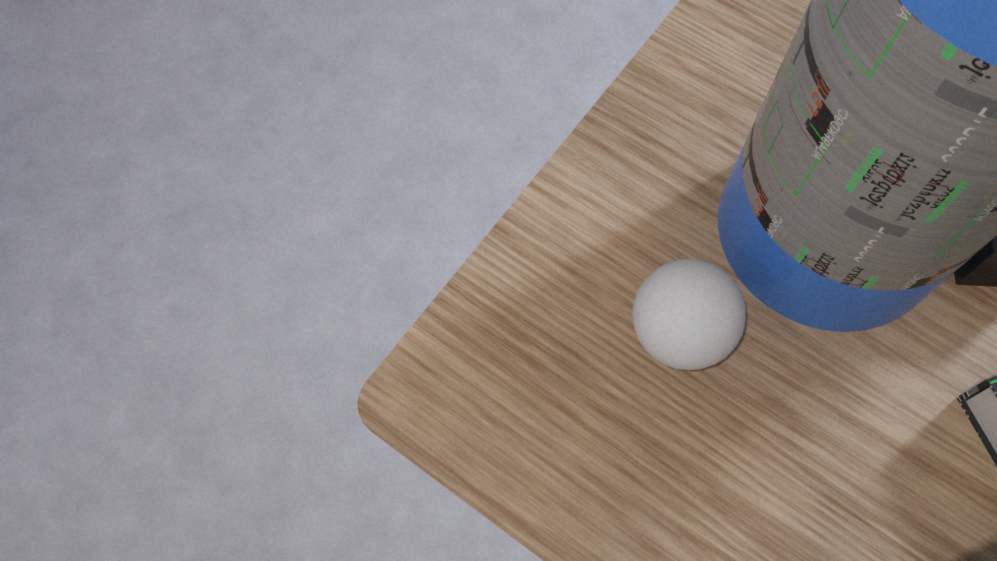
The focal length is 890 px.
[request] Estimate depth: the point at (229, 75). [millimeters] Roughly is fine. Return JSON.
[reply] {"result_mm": 1454}
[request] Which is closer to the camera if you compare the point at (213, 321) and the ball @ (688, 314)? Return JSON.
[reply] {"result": "ball @ (688, 314)"}
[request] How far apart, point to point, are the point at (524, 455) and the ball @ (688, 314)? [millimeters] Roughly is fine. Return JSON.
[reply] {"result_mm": 77}
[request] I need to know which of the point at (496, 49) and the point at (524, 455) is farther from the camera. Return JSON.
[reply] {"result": "point at (496, 49)"}
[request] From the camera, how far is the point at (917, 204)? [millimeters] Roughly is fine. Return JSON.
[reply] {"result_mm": 251}
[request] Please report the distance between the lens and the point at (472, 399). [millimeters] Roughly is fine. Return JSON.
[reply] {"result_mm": 328}
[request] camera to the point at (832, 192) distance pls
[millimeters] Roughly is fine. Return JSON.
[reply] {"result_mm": 268}
